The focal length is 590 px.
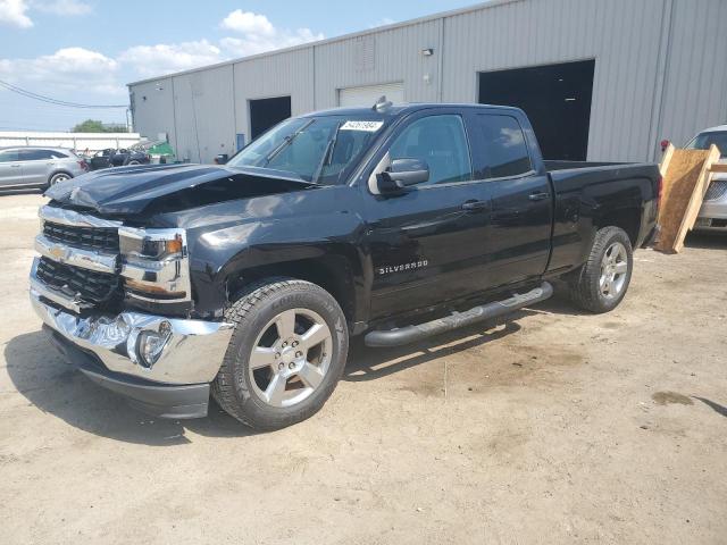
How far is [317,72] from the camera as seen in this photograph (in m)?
22.2

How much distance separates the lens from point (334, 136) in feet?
13.8

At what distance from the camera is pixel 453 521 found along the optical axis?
2.69m

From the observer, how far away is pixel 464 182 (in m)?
4.36

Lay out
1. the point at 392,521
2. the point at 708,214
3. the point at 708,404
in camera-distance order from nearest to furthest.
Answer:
the point at 392,521, the point at 708,404, the point at 708,214

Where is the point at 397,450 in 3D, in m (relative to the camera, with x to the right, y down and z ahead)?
(0.19, 1.00, 3.30)

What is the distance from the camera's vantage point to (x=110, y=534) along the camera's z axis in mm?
2600

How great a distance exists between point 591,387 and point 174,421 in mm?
2831

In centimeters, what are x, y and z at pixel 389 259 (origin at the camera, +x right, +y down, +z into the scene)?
(17, -9, 384)

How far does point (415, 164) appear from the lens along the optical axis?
12.3 feet

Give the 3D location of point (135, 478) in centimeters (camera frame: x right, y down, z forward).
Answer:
(-117, 106, 302)

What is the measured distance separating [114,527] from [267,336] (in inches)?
49.7

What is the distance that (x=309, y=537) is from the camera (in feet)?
8.48

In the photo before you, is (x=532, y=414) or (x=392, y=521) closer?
(x=392, y=521)

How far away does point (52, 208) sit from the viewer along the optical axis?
12.4 feet

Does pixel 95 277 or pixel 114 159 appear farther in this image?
pixel 114 159

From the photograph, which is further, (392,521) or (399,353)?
(399,353)

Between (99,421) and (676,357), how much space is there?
4.31 m

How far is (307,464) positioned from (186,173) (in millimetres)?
1947

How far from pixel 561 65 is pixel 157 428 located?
1522 cm

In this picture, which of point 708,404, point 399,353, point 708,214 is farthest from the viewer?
point 708,214

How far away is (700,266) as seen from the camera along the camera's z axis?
823 centimetres

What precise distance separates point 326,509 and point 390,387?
56.6 inches
